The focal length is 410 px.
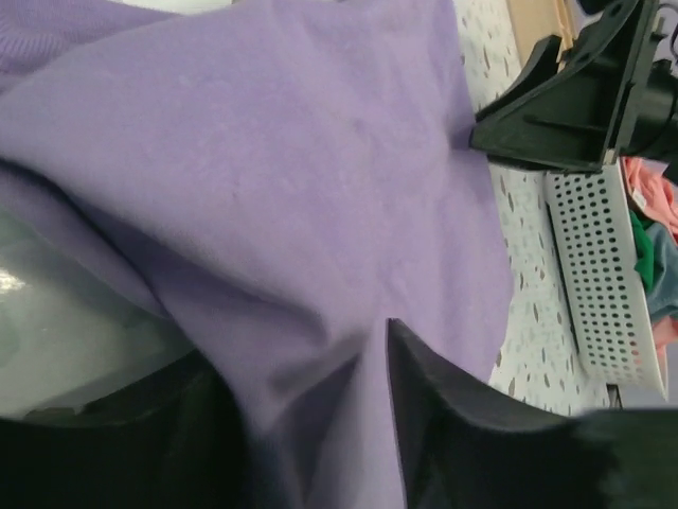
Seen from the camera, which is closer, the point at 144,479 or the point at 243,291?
the point at 144,479

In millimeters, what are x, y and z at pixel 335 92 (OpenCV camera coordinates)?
(-5, -71, 177)

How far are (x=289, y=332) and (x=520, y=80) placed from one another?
28.2 centimetres

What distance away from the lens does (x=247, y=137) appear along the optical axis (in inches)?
5.25

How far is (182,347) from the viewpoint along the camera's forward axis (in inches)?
5.12

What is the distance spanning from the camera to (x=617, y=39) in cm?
24.3

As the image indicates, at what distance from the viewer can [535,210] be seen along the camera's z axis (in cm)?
49.1

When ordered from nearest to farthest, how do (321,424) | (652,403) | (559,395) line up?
(321,424) < (559,395) < (652,403)

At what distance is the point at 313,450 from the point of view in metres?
0.135

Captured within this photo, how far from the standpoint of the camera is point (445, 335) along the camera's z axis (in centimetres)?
22.7

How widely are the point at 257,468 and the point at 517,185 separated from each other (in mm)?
418

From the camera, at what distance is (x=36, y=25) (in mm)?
107

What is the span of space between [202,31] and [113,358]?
0.102 m

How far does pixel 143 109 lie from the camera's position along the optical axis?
0.109 m

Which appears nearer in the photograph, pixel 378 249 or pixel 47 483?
pixel 47 483

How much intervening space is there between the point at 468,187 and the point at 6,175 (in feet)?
0.815

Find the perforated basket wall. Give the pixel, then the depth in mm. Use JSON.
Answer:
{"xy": [599, 286], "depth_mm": 502}

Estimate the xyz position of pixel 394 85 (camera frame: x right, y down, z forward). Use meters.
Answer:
(0.026, -0.091, 0.216)
